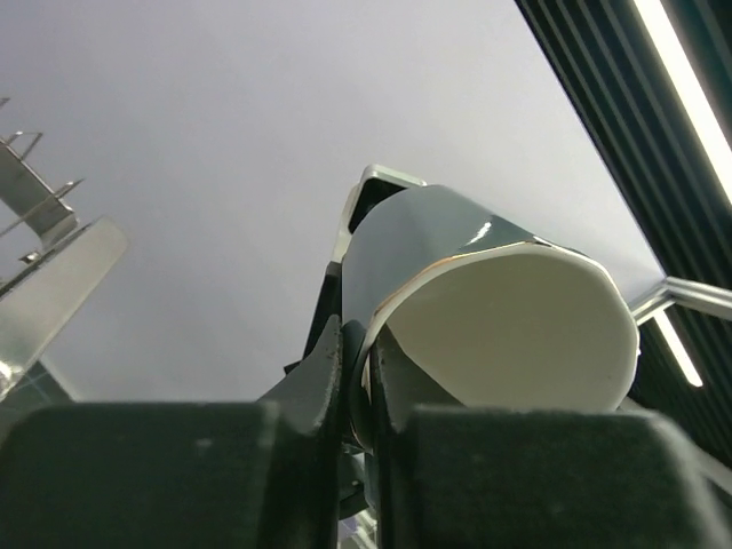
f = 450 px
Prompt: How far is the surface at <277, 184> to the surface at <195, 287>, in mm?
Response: 220 mm

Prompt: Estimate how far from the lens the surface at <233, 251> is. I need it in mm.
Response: 741 mm

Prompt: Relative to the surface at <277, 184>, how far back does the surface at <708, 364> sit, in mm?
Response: 2183 mm

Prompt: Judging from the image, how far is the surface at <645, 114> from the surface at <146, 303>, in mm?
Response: 2480 mm

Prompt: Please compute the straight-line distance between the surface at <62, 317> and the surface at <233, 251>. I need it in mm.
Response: 591 mm

